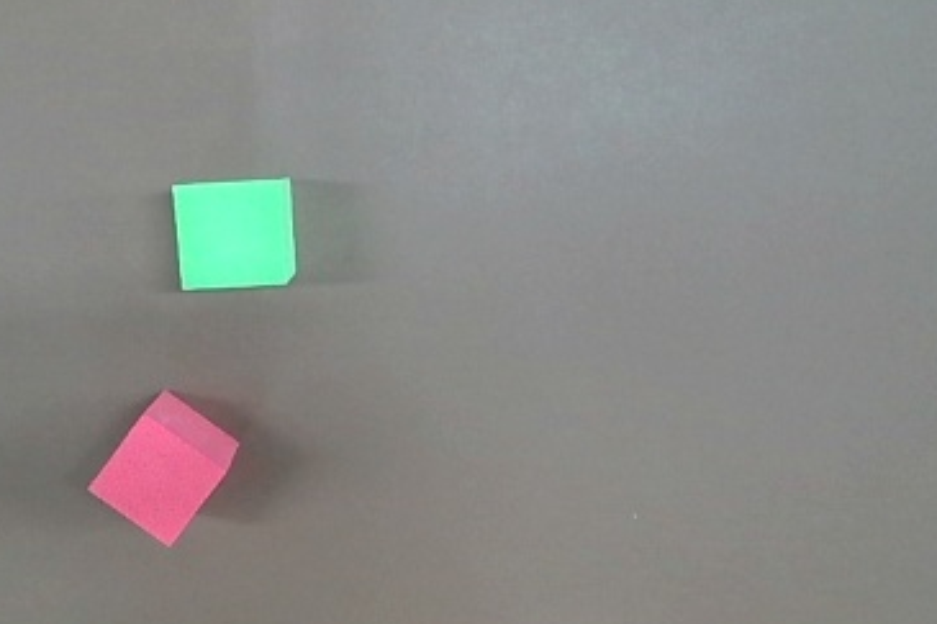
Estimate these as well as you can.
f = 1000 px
- If the photo is revealed on screen with a downward wipe, which of the red cube at pixel <173, 460> or the green cube at pixel <234, 224> shows up first?
1) the red cube
2) the green cube
- 2
- Reading the image line by line, starting at the top like a page of text, which of the green cube at pixel <234, 224> or the red cube at pixel <173, 460> comes earlier?
1) the red cube
2) the green cube
- 2
